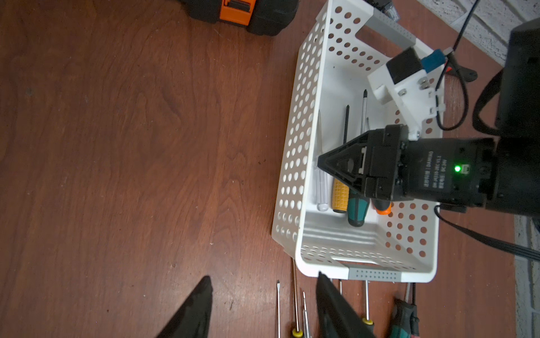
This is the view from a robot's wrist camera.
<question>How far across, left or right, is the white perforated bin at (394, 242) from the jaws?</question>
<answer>198 mm right</answer>
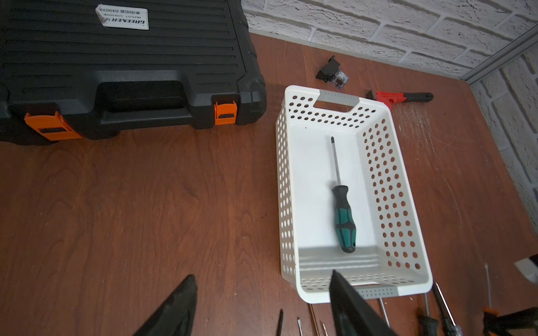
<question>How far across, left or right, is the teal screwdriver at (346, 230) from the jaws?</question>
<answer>141 mm right</answer>
